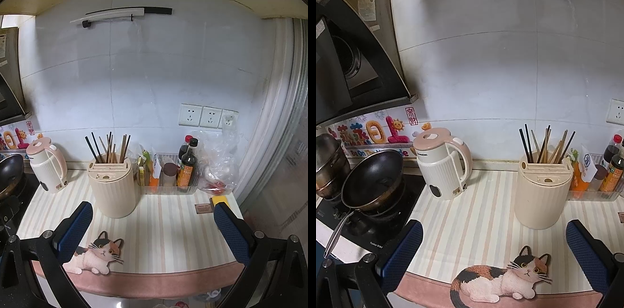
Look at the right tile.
closer to camera: the pale kettle at pixel <443, 166> or the cream ribbed holder at pixel <542, 196>?
Answer:
the cream ribbed holder
does pixel <611, 156> sit further than 30 centimetres away from the lens
Return a boolean.
Answer:
true
If I'm looking through this camera, how far away is pixel <528, 274>? [cm]
Answer:
34.6 centimetres
I want the one farther from the camera, pixel <476, 144> or the striped worktop at pixel <470, 227>.
Answer:
pixel <476, 144>
distance from camera to pixel <542, 163>? [cm]
Answer:
42.7 centimetres
At what distance from the camera does pixel <477, 163> appear? [cm]
Answer:
68.1 centimetres
how far apart pixel <611, 156> and the pale kettle at pixel <443, 166>
[cm]
Answer:
55.6 centimetres
camera to pixel <474, 247> distance pls
[cm]
Answer:
44.2 centimetres
